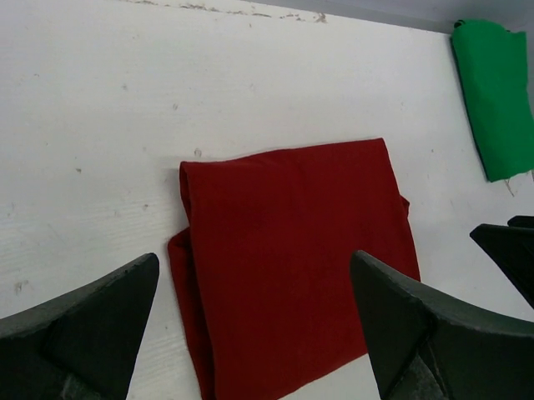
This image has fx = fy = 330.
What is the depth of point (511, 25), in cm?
59.4
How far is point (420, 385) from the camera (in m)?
0.082
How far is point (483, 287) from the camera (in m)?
0.488
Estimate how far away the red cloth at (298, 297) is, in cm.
31.7
